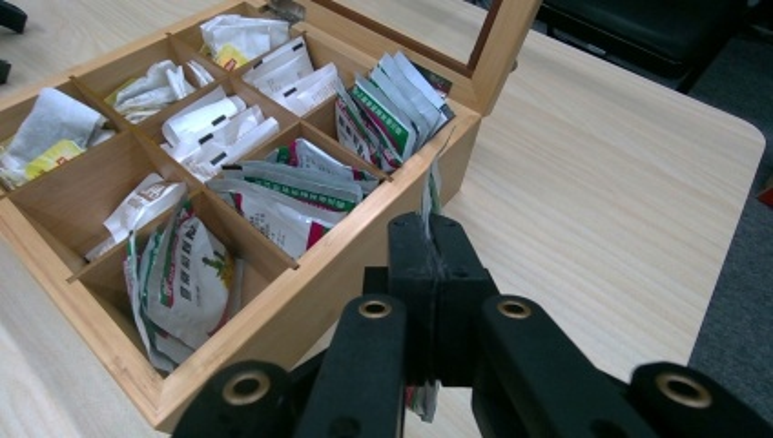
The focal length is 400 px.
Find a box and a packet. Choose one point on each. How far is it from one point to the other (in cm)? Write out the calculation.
Box: at (55, 210), depth ≈ 22.2 cm
Packet: at (301, 156), depth ≈ 23.6 cm
Difference in the image plane ≈ 14.0 cm
Depth difference = 23.6 - 22.2 = 1.4 cm
Distance = sqrt(difference in the image plane^2 + depth difference^2) = sqrt(14.0^2 + 1.4^2) = 14.1 cm
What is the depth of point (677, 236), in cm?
29.5
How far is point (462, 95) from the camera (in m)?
0.254
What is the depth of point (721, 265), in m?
0.282
